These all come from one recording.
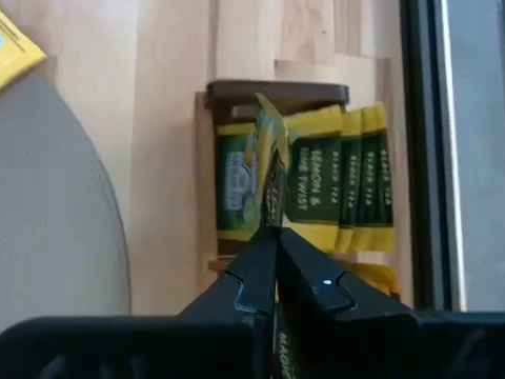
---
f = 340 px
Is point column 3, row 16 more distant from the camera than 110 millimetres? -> yes
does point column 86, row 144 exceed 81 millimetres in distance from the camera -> yes
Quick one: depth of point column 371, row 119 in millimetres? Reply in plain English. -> Depth: 140 millimetres.
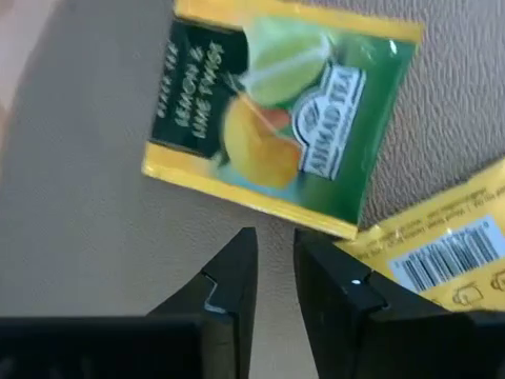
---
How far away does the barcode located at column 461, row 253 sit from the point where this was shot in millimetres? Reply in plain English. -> The camera is 98 millimetres from the barcode located at column 461, row 253.
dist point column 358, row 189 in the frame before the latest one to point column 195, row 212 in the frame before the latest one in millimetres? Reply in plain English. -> Roughly 105 millimetres.
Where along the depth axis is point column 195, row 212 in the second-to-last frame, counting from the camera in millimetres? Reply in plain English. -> 206 millimetres or so.
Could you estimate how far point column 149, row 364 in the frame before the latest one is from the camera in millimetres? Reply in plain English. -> That's 35 millimetres.
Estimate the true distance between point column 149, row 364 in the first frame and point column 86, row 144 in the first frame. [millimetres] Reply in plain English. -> Looks like 188 millimetres.
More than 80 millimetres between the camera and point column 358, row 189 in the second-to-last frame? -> yes
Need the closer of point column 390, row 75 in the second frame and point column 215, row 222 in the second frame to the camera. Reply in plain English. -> Should be point column 390, row 75 in the second frame.
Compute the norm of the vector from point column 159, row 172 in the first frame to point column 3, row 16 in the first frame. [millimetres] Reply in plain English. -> It comes to 122 millimetres.
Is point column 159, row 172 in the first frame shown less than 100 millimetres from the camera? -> no
